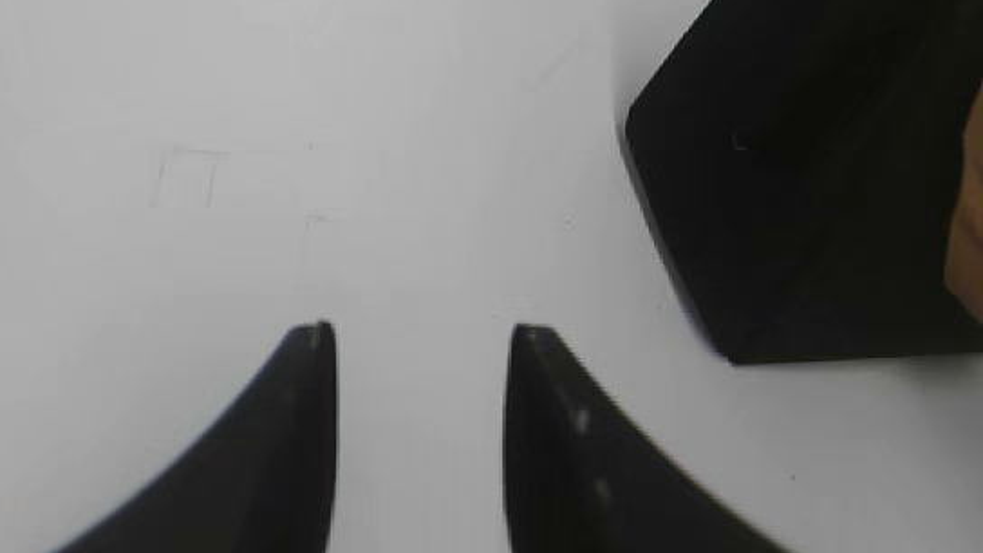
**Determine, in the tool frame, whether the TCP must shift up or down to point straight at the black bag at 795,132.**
down

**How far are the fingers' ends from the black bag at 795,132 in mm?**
296

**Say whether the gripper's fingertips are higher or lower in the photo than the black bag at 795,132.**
lower

